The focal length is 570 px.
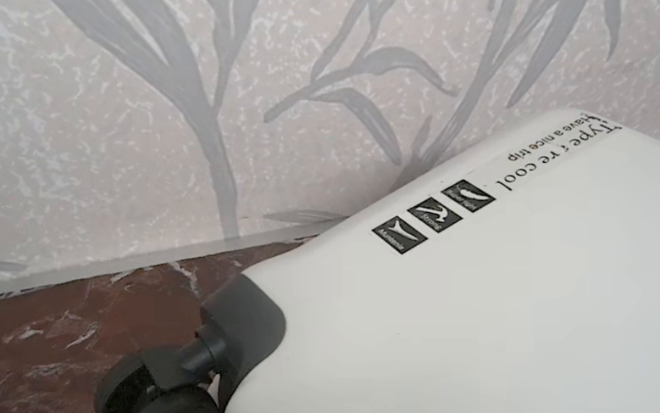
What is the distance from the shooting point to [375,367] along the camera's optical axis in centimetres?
26.6

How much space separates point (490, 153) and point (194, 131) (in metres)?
0.326

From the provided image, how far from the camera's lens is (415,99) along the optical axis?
64.3cm

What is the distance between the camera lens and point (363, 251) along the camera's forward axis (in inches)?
12.99

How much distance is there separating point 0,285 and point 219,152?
0.290m

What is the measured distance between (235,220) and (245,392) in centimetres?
42.6

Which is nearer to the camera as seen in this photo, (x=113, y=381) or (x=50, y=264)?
(x=113, y=381)

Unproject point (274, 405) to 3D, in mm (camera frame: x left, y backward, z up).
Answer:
(26, -254, -85)

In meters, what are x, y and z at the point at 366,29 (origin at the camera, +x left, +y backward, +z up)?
(-0.034, -0.584, 0.164)

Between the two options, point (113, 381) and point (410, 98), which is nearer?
point (113, 381)

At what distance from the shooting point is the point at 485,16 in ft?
1.992

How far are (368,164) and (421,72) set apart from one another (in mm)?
114

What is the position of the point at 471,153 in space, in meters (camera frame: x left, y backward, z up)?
(-0.095, -0.401, 0.033)

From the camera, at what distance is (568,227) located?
33.4 cm

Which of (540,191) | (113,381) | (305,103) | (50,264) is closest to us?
(113,381)

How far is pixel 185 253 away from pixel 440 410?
1.491 feet

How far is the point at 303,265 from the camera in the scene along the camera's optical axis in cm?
32.4

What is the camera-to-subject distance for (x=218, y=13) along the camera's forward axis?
53.9 centimetres

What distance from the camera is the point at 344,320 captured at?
291mm

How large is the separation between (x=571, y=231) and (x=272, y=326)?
0.175 metres

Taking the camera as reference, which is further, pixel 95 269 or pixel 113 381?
pixel 95 269

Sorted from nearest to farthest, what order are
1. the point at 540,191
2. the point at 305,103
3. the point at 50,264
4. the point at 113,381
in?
the point at 113,381, the point at 540,191, the point at 305,103, the point at 50,264

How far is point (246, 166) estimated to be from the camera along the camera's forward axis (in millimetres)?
641
